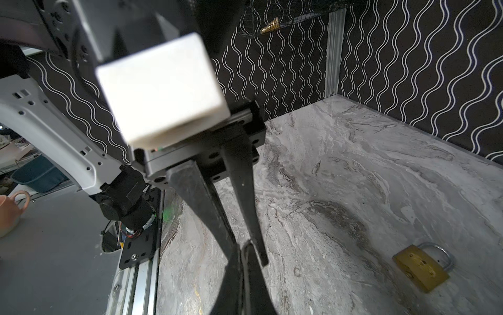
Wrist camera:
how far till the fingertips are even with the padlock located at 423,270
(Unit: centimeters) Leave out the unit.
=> 9.0
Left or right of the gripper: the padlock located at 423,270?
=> right
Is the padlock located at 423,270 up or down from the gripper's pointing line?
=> down
